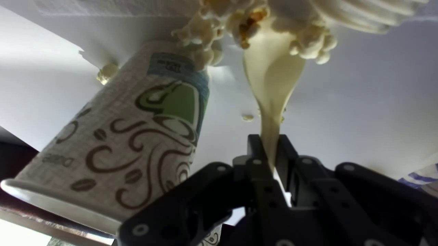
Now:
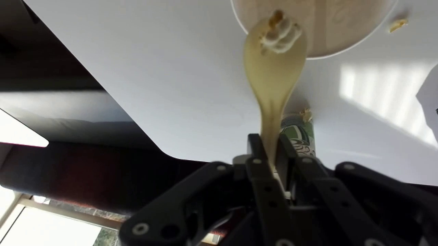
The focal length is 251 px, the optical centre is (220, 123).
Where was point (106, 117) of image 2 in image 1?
hidden
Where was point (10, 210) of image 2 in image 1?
out of view
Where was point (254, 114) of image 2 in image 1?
hidden
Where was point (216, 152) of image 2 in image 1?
hidden
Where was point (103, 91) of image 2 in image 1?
hidden
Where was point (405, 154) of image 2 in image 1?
hidden
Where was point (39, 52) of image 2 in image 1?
out of view
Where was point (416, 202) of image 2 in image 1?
on the gripper
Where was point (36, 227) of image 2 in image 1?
out of view
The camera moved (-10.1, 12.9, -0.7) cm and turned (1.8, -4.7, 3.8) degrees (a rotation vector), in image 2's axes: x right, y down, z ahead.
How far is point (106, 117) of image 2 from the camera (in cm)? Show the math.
In image 1: hidden, so can't triangulate
Estimated depth ~ 101.1 cm
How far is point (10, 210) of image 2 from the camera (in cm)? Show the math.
In image 1: out of view, so can't triangulate
Estimated depth ~ 172.0 cm
